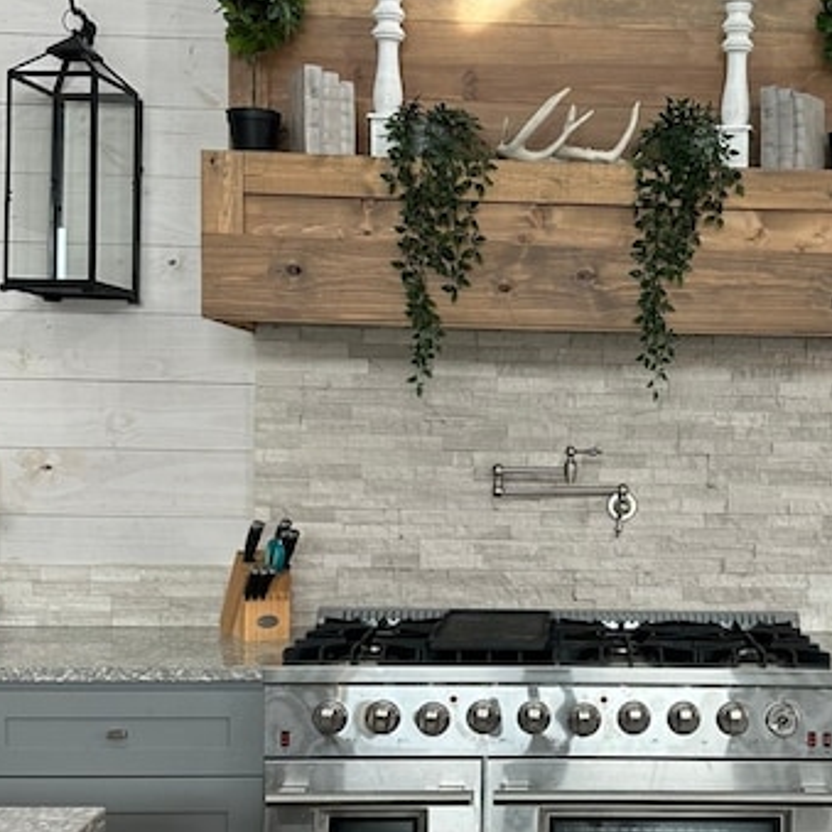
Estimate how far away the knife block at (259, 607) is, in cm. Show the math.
Opposite edges: (240, 553), (240, 644)
Physical span ~ 22.1 cm
Span in pixels = 644 - 553 = 91 px
Focal length ~ 1500 px
Depth = focal length * physical span / span in pixels = 1500 * 22.1 / 91 = 364.3 cm
